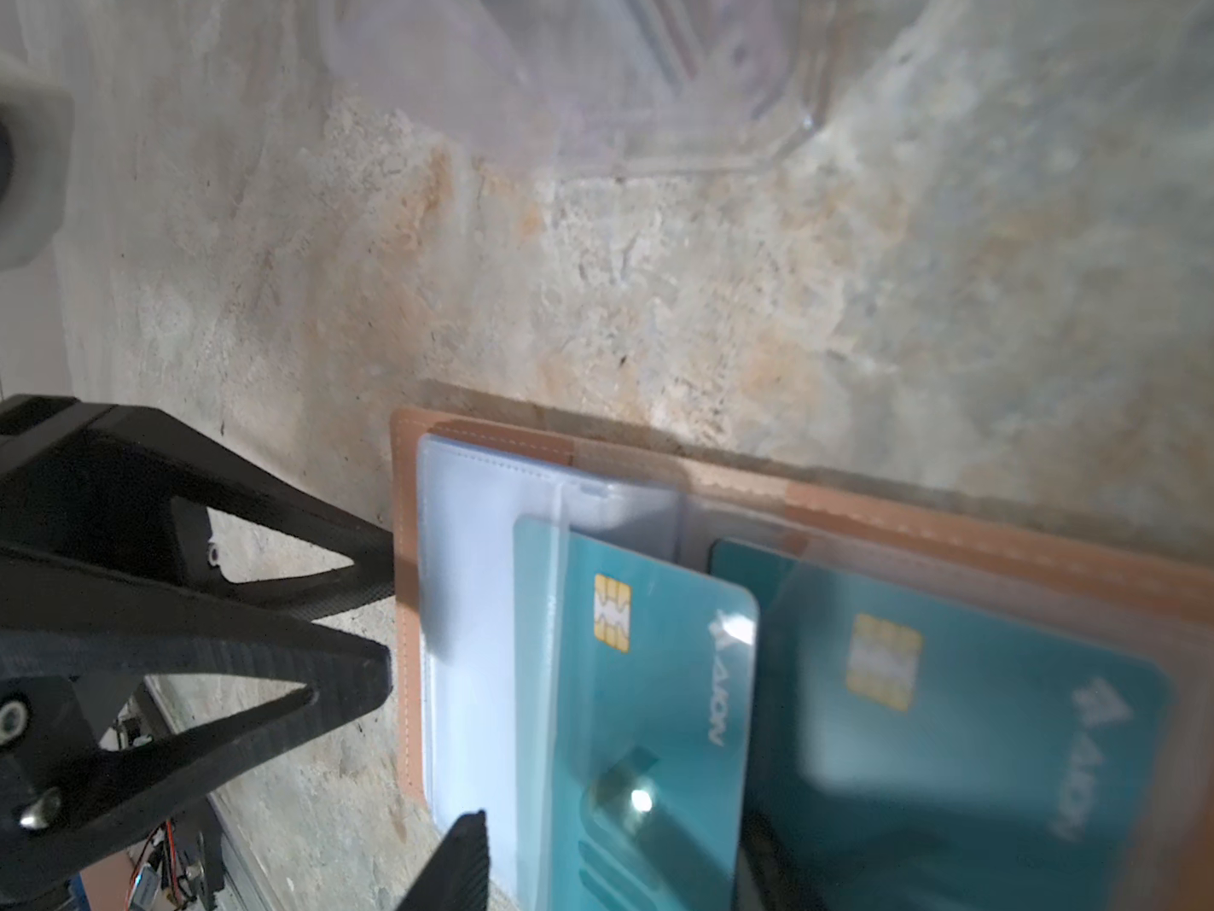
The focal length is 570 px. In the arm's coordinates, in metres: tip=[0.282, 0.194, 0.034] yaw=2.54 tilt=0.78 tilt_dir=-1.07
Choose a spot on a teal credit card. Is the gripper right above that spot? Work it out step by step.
Teal credit card: at (648, 721)
Going straight down, the gripper lands at: (635, 819)
Error right in the image ≈ 0.003 m
Error up in the image ≈ 0.018 m
Image right, in the arm's axes = (cos(yaw), sin(yaw)) = (cos(2.54), sin(2.54)) = (-0.824, 0.566)
Image up, in the arm's axes = (-sin(yaw), cos(yaw)) = (-0.566, -0.824)
Move = error right * image right + error up * image up = 0.003 * (-0.824, 0.566) + 0.018 * (-0.566, -0.824) = (-0.013, -0.013) m
Goal = tip + move = (0.282, 0.194) + (-0.013, -0.013) = (0.269, 0.181) m
Length of the move = sqrt((-0.013)^2 + (-0.013)^2) = 0.018 m
Lined up (within 0.02 m)? 0.018 < 0.02, so yes
